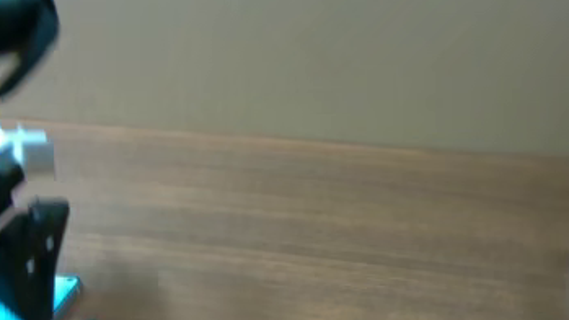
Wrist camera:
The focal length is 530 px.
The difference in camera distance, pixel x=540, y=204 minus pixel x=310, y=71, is -0.13 m.
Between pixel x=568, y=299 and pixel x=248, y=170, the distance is 0.34 m.
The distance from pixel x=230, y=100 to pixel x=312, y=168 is 0.15 m.
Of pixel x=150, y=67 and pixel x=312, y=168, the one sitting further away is pixel x=150, y=67.
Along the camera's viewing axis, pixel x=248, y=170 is 0.59 m out.
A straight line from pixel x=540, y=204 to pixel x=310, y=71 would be 0.30 m long.
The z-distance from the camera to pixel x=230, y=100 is 0.67 m.
